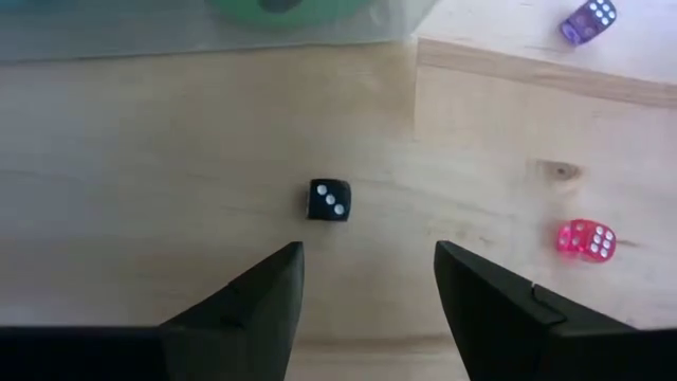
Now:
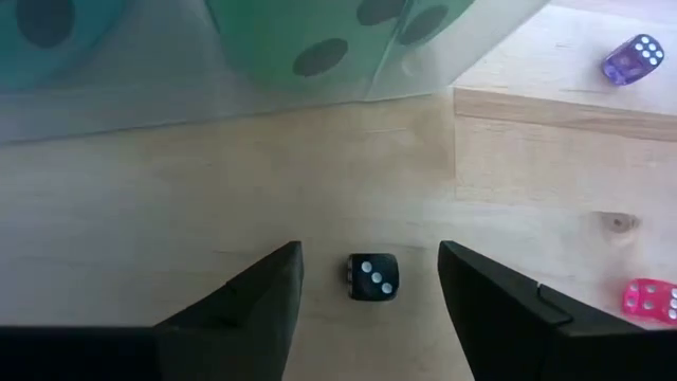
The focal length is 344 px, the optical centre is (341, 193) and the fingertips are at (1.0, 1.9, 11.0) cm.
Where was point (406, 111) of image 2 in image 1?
[371, 57]
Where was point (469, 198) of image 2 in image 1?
[425, 141]
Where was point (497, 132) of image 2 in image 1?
[457, 82]
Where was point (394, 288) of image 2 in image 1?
[346, 209]
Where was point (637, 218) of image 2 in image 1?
[580, 168]
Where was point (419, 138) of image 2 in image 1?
[382, 83]
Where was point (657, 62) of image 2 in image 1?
[608, 23]
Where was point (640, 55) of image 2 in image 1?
[594, 15]
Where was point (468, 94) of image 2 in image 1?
[432, 44]
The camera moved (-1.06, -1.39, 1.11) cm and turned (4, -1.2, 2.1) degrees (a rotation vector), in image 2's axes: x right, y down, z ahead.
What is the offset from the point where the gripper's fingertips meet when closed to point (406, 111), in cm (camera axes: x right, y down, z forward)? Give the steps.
Same point in image 1: (371, 57)
Lens distortion: small
Without the rotation = (371, 57) rotated by (-4, 1.2, -2.1) degrees = (373, 83)
Disparity in x = 373 - 406 = -33 px
Pixels from centre = 373 - 341 = 32 px
Depth = (focal length × move right - pixels from centre × move ahead) / disparity = (344 × (-1.06) - 32 × 1.11) / (-33) = (-364.64 - 35.52) / (-33) = -400.16 / (-33) = 12.1 cm
Right of the camera = (x - centre x) × depth / focal length = (406 - 341) × 12.1 / 344 = 2.3 cm
Down from the camera = (y - centre y) × depth / focal length = (111 - 193) × 12.1 / 344 = -2.9 cm
From the fingertips = (right, down, depth) - fingertips = (2.3, -2.9, 12.1) - (1.0, 1.9, 11.0) = (1.3, -4.8, 1.1) cm
Between the fingers? no
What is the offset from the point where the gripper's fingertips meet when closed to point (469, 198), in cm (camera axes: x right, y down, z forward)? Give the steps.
Same point in image 1: (425, 141)
Lens distortion: small
Without the rotation = (425, 141) rotated by (-4, 1.2, -2.1) degrees = (430, 162)
Disparity in x = 430 - 469 = -39 px
Pixels from centre = 430 - 341 = 89 px
Depth = (focal length × move right - pixels from centre × move ahead) / disparity = (344 × (-1.06) - 89 × 1.11) / (-39) = (-364.64 - 98.79) / (-39) = -463.43 / (-39) = 11.9 cm
Right of the camera = (x - centre x) × depth / focal length = (469 - 341) × 11.9 / 344 = 4.4 cm
Down from the camera = (y - centre y) × depth / focal length = (198 - 193) × 11.9 / 344 = 0.2 cm
From the fingertips = (right, down, depth) - fingertips = (4.4, 0.2, 11.9) - (1.0, 1.9, 11.0) = (3.4, -1.7, 0.9) cm
Between the fingers? maybe
